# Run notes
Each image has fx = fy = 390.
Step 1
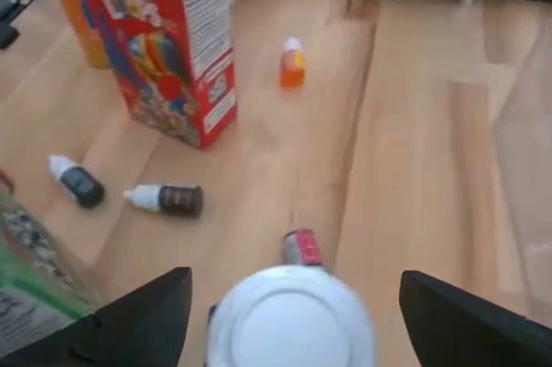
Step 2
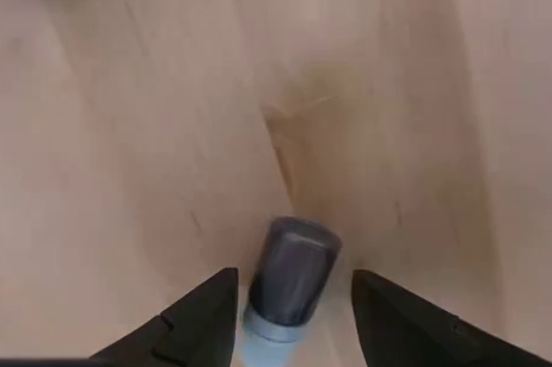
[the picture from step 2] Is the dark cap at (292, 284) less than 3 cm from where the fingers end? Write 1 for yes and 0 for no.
1
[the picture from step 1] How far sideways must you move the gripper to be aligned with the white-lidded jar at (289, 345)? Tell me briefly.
Maybe 0.5 cm left.
